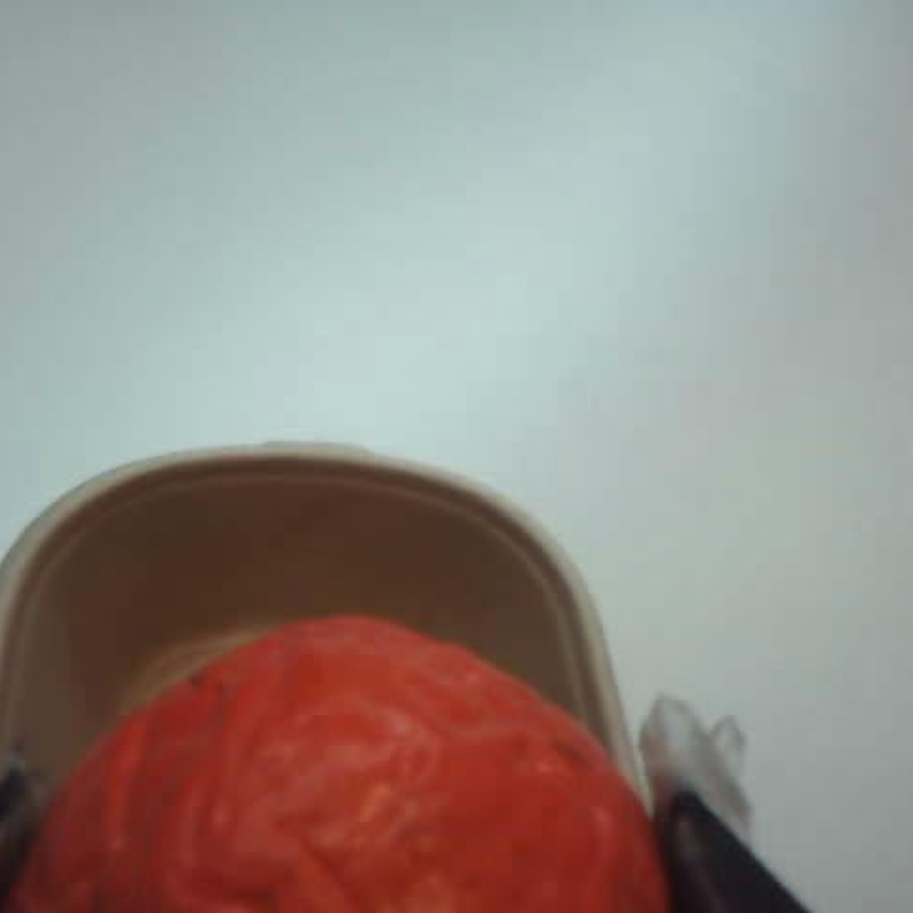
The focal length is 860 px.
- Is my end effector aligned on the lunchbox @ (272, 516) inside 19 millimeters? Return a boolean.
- False
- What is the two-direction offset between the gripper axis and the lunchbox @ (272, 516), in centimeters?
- Go 2.3 centimeters to the left and 2.1 centimeters down.
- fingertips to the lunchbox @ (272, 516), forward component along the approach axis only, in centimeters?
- 9.1 centimeters in the pointing direction.
